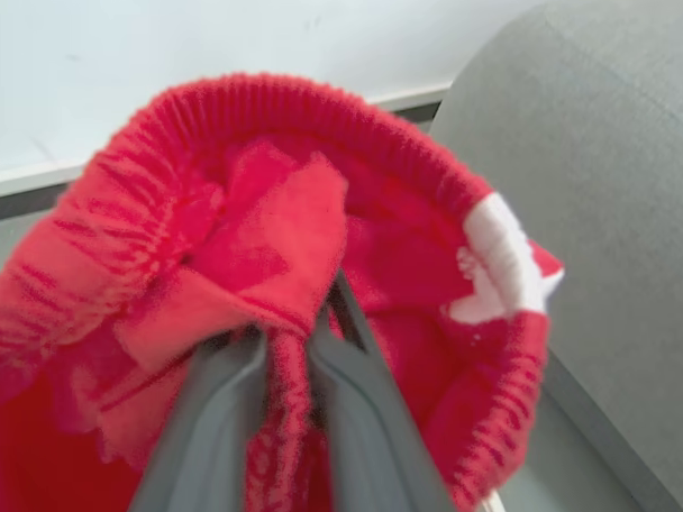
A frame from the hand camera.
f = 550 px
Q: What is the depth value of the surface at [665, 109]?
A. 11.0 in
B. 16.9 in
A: B.
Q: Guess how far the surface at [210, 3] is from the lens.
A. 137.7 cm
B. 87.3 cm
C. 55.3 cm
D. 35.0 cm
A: C.
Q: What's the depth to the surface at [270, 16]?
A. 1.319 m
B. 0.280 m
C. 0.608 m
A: C.
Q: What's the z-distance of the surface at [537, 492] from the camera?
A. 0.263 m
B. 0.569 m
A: B.
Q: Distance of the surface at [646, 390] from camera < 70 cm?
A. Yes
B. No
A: A.
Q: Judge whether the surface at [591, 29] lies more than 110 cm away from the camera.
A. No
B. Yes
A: A.
